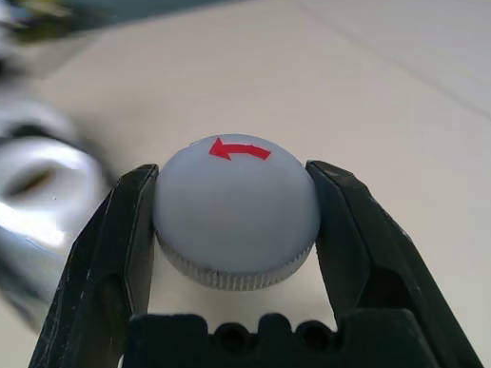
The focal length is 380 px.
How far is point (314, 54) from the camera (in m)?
0.547
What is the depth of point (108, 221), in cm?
9.1
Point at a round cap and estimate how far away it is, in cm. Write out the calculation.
Location: (237, 213)
Endpoints: (153, 212), (319, 212)
Span in the image = 319 − 153 = 166 px
True span ≈ 4.8 cm
Depth = focal length × true span / span in the image = 380 × 4.8 / 166 = 11.0 cm
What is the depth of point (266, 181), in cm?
11.3
